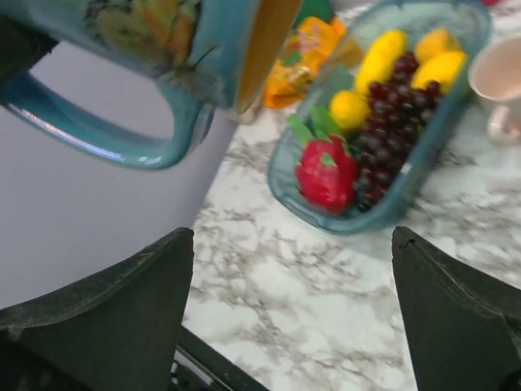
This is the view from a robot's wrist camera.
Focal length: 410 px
<question>Measure the gap from the fingertips to the light blue faceted mug. Reply in plain English.</question>
<answer>The fingertips are 0.092 metres from the light blue faceted mug.</answer>
